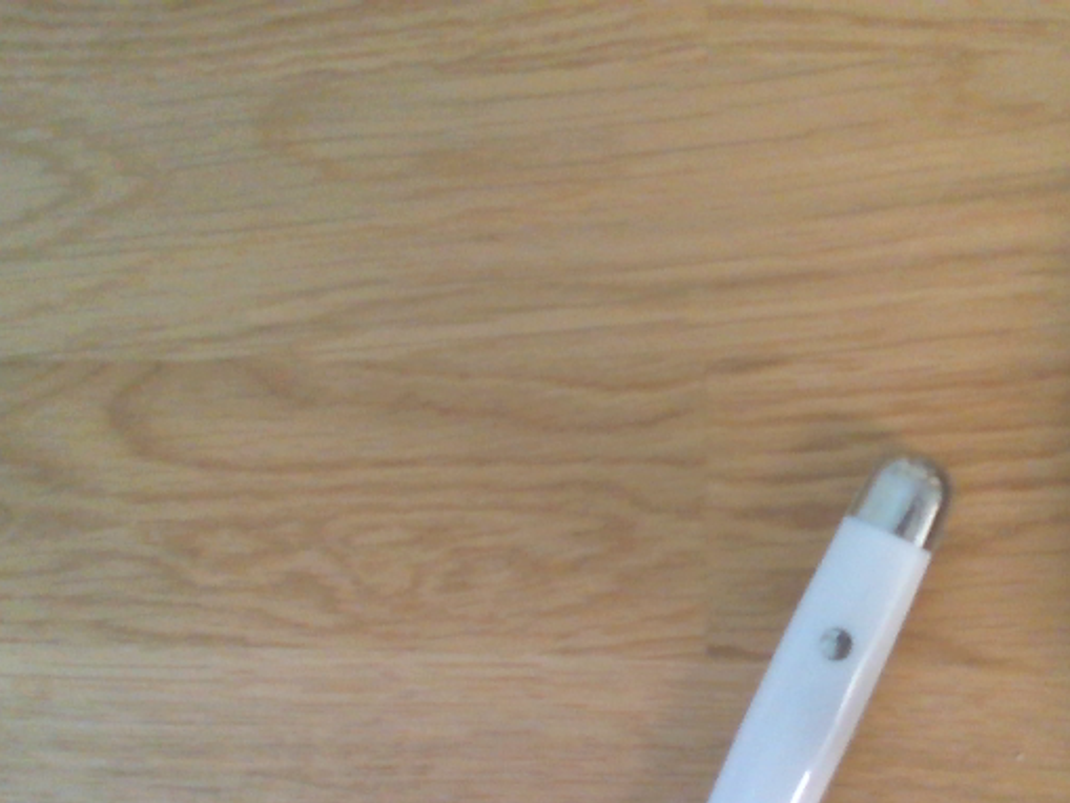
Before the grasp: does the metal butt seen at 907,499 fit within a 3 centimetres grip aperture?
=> Yes
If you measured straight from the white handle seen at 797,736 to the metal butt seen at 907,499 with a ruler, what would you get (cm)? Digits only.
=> 4
